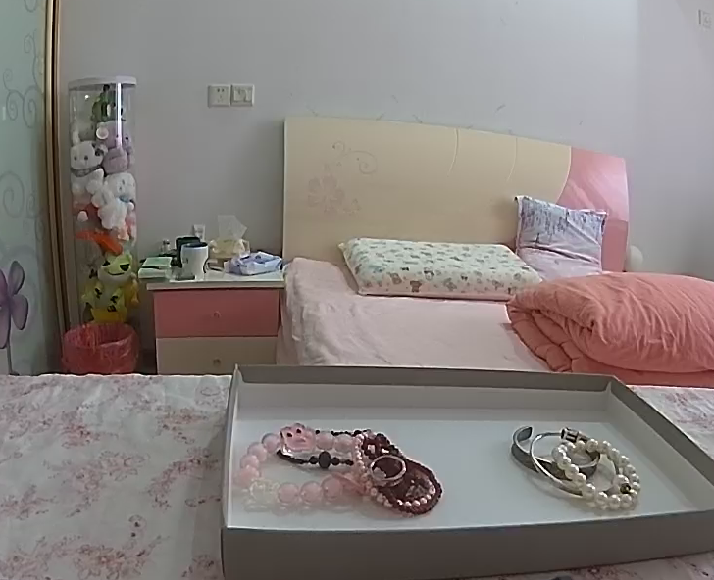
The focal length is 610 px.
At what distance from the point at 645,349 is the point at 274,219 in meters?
1.508

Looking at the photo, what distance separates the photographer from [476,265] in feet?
6.783

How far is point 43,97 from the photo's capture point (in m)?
1.965

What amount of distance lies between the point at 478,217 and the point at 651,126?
1.046m

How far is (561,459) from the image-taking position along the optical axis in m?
0.375

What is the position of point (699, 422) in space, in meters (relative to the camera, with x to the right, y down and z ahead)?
(0.332, 0.108, 0.502)

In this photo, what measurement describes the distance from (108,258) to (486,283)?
1.328 meters

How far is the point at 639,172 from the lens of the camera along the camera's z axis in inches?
101.41

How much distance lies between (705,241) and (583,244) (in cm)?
93.7

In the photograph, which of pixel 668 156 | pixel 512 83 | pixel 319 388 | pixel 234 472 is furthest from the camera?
pixel 668 156

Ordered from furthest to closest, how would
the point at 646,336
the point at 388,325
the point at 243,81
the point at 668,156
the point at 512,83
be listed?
the point at 668,156 > the point at 512,83 > the point at 243,81 > the point at 388,325 > the point at 646,336

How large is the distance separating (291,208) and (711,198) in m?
2.093

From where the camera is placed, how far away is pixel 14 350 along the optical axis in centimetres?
169.0

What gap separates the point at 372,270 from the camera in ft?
6.404

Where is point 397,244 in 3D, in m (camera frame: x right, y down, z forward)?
(0.150, -0.170, 2.222)

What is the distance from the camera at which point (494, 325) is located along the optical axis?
1.744m

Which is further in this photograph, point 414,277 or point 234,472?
point 414,277

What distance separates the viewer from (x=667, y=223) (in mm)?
2657

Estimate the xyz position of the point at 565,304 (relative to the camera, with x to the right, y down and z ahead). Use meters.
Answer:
(0.514, 0.018, 1.433)

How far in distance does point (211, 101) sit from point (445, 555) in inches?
86.22

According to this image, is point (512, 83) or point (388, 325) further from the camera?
point (512, 83)

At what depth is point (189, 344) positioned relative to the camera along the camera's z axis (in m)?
2.027

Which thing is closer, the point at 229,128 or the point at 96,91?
the point at 96,91
